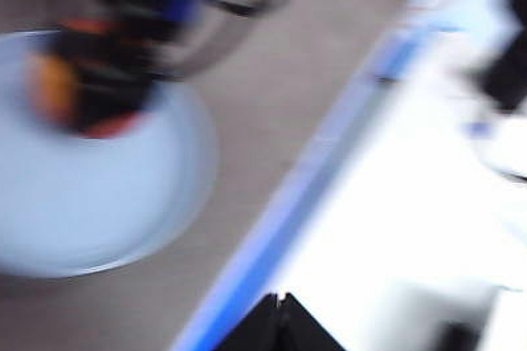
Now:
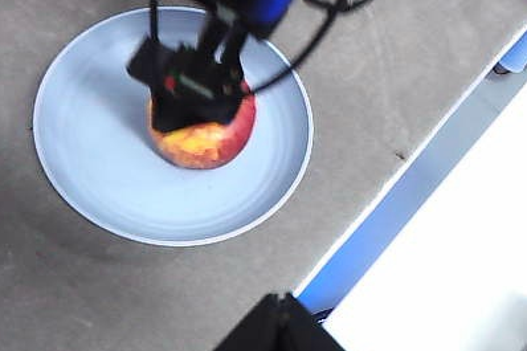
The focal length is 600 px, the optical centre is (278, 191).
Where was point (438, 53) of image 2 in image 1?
[318, 64]
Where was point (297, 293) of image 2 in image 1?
[206, 304]
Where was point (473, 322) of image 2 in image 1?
[371, 310]
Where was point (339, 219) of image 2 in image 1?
[240, 228]
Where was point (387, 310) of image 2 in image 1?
hidden
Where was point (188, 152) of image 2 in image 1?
moved
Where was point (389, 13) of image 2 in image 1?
[269, 30]
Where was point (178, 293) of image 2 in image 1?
[86, 319]
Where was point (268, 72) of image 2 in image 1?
hidden
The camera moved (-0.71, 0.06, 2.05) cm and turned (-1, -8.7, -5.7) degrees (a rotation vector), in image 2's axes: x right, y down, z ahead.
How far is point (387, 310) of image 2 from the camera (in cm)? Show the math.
Match in image 1: hidden, so can't triangulate
Estimated depth ≈ 43.2 cm
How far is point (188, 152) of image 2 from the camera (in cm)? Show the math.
Match in image 1: it moved, so can't triangulate
Estimated depth ≈ 41.8 cm
